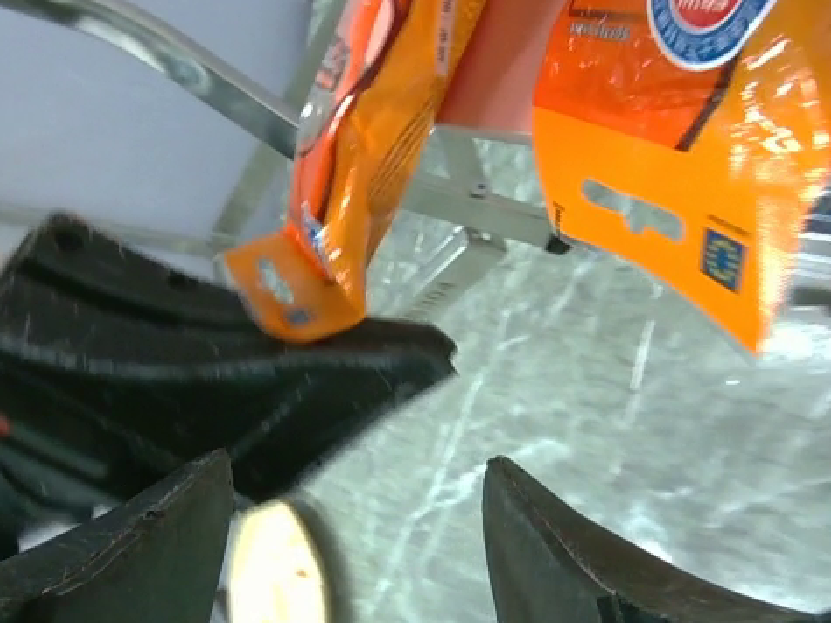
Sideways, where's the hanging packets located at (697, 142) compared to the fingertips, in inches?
Should be 2.1 inches right.
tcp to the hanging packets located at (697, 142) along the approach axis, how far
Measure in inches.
0.5 inches forward.
